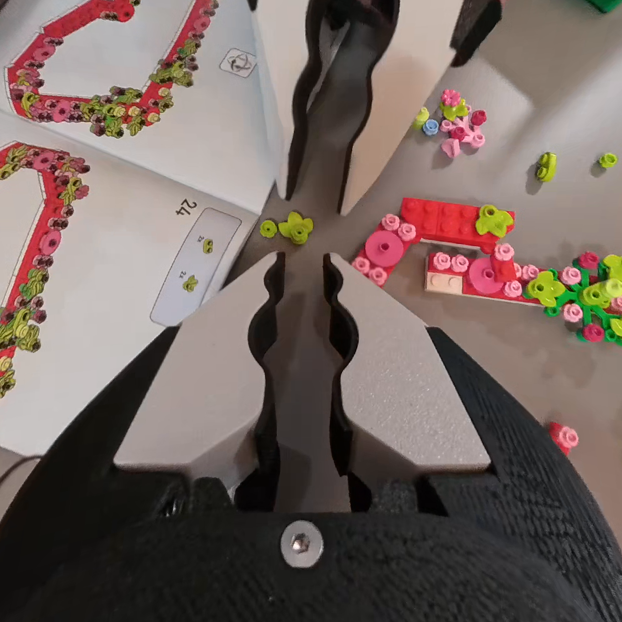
### Which one is farther, camera-wise: the spot at pixel (206, 358) or the spot at pixel (127, 152)?
(A) the spot at pixel (127, 152)
(B) the spot at pixel (206, 358)
A

### Which one is farther, camera-wise: the spot at pixel (259, 54) or the spot at pixel (373, 316)?
(A) the spot at pixel (373, 316)
(B) the spot at pixel (259, 54)
B

### Which one is farther, camera-wise: the spot at pixel (598, 67) or the spot at pixel (160, 293)?
(A) the spot at pixel (598, 67)
(B) the spot at pixel (160, 293)
A

### Tell me the distance from the camera to the spot at pixel (181, 33).
(A) 256 mm
(B) 180 mm
B

### Estimate the true distance between the spot at pixel (181, 33) and the spot at pixel (127, 152).
(A) 126 mm
(B) 75 mm
B

### how far is it the spot at pixel (259, 54) to the spot at pixel (206, 358)
(A) 161 mm
(B) 231 mm
(C) 112 mm
C

### If I drew a straight line from the spot at pixel (160, 293) to the spot at pixel (598, 67), how long would it be?
(A) 268 mm
(B) 186 mm
A

